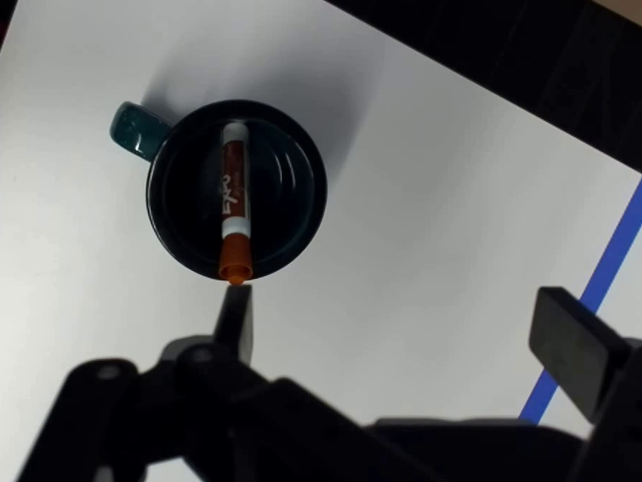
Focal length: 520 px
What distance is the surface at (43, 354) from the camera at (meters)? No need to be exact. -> About 0.38 meters
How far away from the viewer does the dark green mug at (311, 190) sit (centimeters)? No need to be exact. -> About 32 centimeters
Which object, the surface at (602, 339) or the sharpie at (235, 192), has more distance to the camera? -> The sharpie at (235, 192)
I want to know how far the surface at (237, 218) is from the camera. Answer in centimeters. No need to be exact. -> About 31 centimeters
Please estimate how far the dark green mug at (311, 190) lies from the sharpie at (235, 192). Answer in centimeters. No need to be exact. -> About 5 centimeters
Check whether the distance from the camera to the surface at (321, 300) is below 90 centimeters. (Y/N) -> Y
